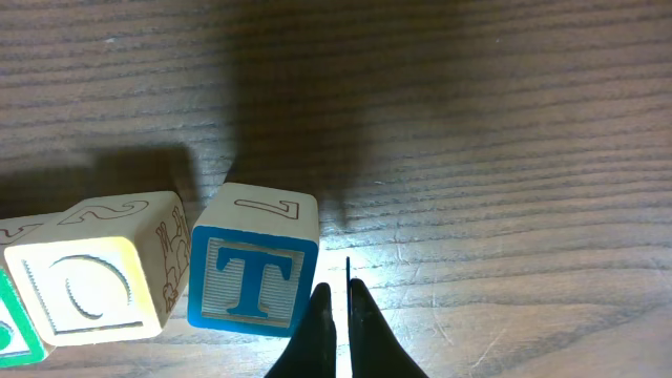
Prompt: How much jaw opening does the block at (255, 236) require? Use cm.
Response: 2.9

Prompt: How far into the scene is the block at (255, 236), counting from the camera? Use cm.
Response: 8.2

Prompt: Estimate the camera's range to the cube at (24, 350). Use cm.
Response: 8.4

